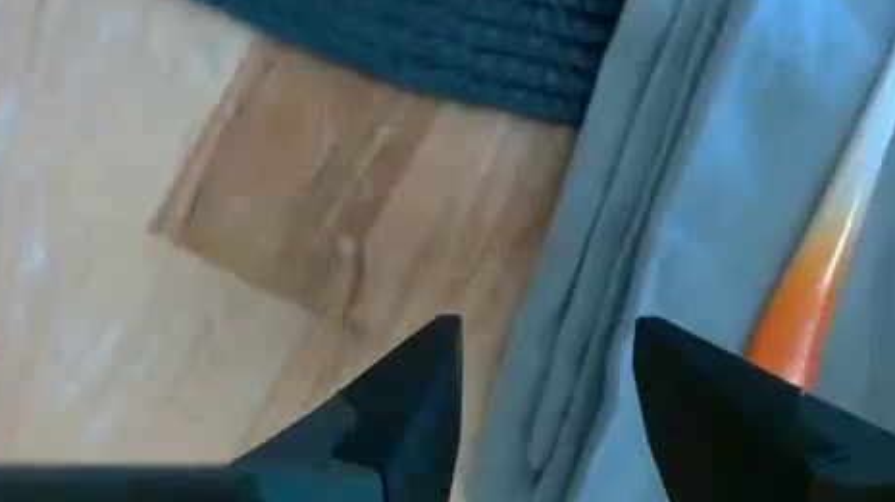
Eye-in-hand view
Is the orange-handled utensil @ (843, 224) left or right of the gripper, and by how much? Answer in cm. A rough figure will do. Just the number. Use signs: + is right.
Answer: +6
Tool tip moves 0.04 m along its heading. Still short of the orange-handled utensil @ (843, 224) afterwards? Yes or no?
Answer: no
